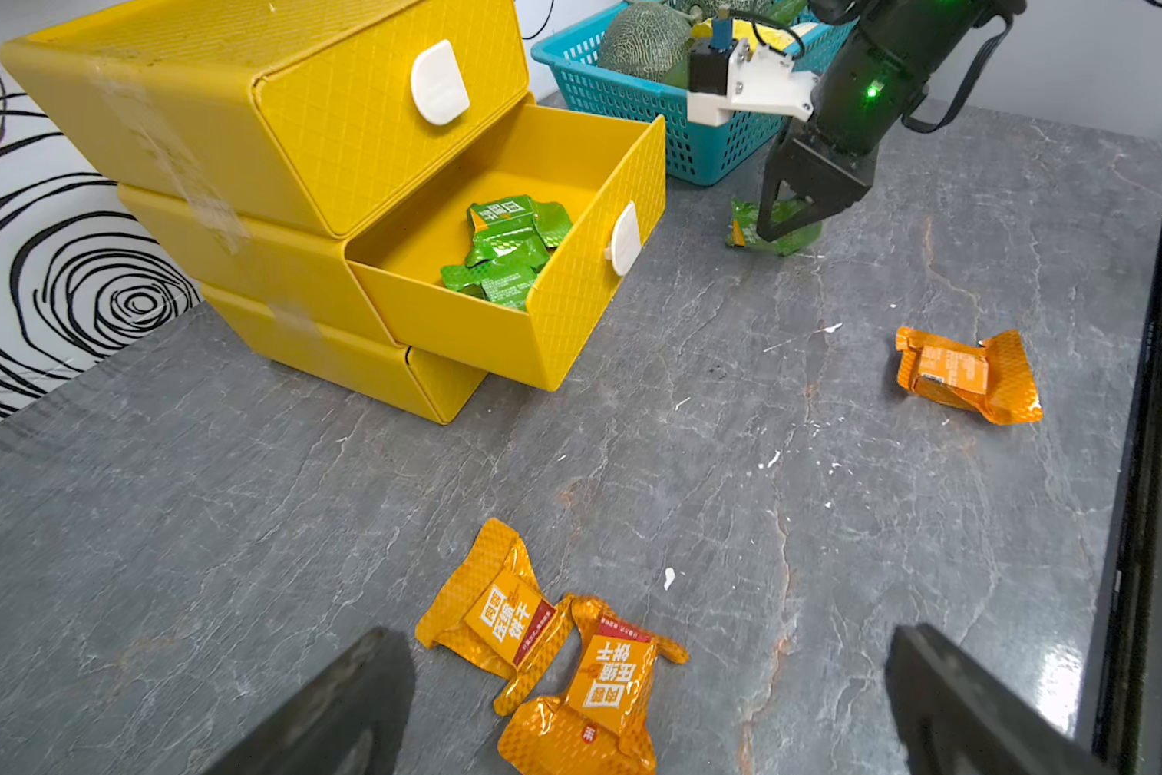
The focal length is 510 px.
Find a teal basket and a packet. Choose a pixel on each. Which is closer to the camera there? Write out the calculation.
Teal basket: pixel (705, 150), depth: about 50.5 cm
Packet: pixel (490, 617), depth: about 26.9 cm
Compare the depths: 26.9 < 50.5
Closer: packet
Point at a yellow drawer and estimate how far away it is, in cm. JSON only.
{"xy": [587, 163], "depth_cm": 39.1}
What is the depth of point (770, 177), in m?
0.38
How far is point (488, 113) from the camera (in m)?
0.34
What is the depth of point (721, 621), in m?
0.27
